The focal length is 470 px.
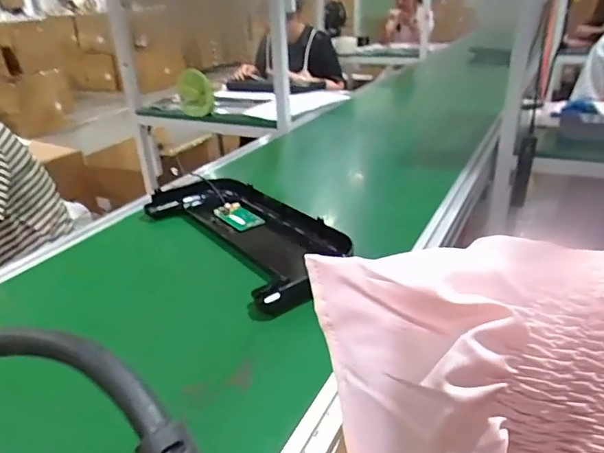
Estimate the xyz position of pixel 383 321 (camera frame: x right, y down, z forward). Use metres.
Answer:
(0.035, 0.041, 0.204)

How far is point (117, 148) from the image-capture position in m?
2.49

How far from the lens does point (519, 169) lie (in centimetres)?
131.1

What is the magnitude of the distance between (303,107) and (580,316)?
203.4cm

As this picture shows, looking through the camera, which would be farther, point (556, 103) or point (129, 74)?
point (129, 74)

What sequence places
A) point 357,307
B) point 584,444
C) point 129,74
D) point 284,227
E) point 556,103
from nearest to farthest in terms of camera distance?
point 584,444, point 357,307, point 284,227, point 556,103, point 129,74

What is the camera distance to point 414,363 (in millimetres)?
199

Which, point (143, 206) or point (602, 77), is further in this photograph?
point (602, 77)

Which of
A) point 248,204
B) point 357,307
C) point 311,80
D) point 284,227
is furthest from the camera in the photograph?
point 311,80

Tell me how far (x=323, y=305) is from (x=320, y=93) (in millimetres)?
2086

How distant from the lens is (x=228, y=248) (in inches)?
33.94

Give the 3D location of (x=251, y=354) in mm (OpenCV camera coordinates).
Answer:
(-84, 213, 783)

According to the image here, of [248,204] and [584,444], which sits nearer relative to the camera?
[584,444]

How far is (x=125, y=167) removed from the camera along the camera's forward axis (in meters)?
2.53

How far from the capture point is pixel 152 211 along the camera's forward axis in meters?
1.02

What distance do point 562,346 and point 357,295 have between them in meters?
0.08

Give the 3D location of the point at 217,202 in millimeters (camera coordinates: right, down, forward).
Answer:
(-196, -56, 1087)

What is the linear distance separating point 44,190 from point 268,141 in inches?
29.56

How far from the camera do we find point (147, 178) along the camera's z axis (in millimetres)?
2277

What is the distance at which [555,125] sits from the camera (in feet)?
4.86

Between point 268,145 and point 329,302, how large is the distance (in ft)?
4.74

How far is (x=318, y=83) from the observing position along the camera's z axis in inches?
90.17

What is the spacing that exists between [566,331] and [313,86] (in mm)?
2174
